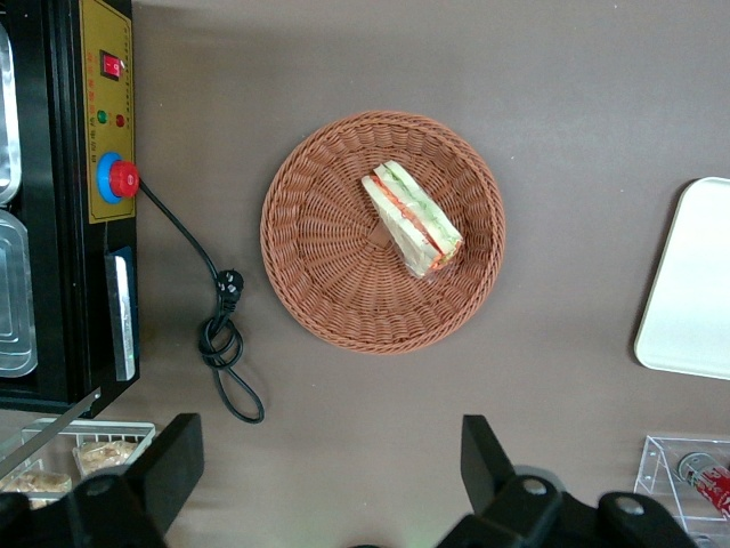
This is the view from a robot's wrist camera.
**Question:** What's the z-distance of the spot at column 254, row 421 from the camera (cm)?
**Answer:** Approximately 64.1 cm.

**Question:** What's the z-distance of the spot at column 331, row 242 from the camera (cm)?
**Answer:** Approximately 57.3 cm.

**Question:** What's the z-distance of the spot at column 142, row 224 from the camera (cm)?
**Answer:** Approximately 58.2 cm.

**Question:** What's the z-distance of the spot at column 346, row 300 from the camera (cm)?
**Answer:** Approximately 59.1 cm.

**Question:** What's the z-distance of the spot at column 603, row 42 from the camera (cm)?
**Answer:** Approximately 53.0 cm.

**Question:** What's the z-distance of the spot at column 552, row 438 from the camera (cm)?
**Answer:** Approximately 65.1 cm.

